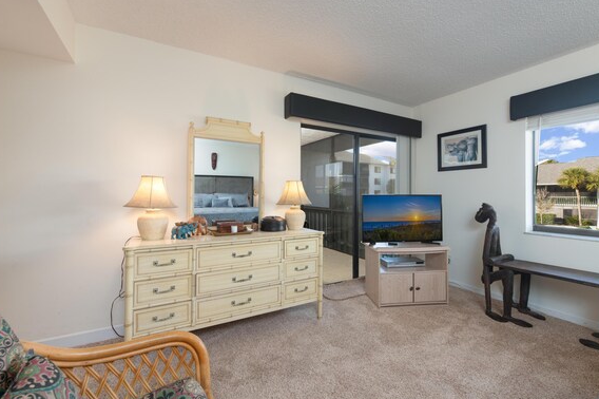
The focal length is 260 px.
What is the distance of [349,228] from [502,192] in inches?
70.8

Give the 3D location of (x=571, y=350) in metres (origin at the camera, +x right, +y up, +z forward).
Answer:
(2.03, -1.13, 1.93)

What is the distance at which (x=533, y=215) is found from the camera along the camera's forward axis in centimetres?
272

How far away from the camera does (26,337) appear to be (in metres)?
1.96

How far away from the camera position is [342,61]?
2.57m

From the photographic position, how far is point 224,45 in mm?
2344

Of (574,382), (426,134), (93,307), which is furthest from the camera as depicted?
(426,134)

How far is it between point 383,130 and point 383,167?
564 mm

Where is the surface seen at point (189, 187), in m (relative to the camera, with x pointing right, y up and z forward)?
(-1.00, 0.11, 2.42)

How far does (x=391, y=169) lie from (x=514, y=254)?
5.79 ft

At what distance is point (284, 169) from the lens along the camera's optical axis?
2.90 meters

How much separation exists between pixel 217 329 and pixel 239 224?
0.91 metres

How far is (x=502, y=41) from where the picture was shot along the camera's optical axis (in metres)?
2.18

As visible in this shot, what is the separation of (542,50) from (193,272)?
11.5 feet

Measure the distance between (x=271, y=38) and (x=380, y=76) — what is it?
4.31 feet

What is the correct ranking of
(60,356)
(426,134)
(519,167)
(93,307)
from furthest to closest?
1. (426,134)
2. (519,167)
3. (93,307)
4. (60,356)

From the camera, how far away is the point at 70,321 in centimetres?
207

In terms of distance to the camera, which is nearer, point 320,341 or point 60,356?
point 60,356

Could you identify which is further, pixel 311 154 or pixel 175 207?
pixel 311 154

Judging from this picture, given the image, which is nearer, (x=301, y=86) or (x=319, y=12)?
(x=319, y=12)

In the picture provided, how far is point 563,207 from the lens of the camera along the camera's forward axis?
8.33 feet

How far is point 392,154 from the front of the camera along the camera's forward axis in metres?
3.85

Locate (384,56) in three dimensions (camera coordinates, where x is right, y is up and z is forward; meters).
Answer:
(0.81, 1.36, 2.46)
